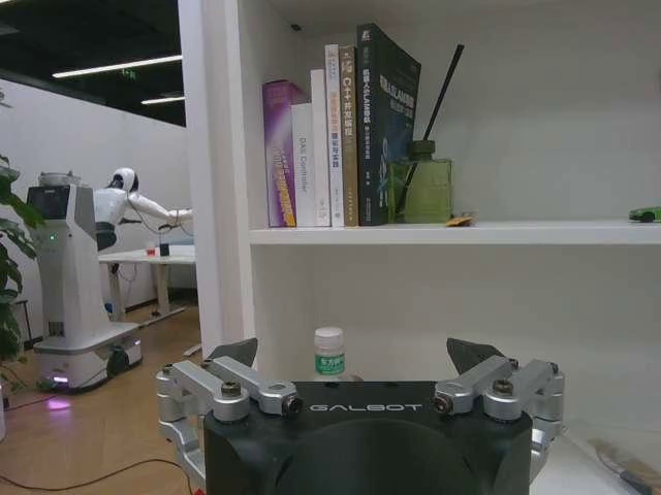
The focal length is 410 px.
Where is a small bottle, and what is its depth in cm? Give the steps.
Location: (331, 353)
Opposite edges: (328, 327), (330, 375)
Size in the image = sqrt((330 - 328)^2 + (375 - 327)^2) = 48 px
True size ≈ 6.5 cm
Depth = focal length * true size / size in the image = 410 * 6.5 / 48 = 55.5 cm
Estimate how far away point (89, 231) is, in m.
2.534
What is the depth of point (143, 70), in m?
6.454
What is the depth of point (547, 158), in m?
0.636
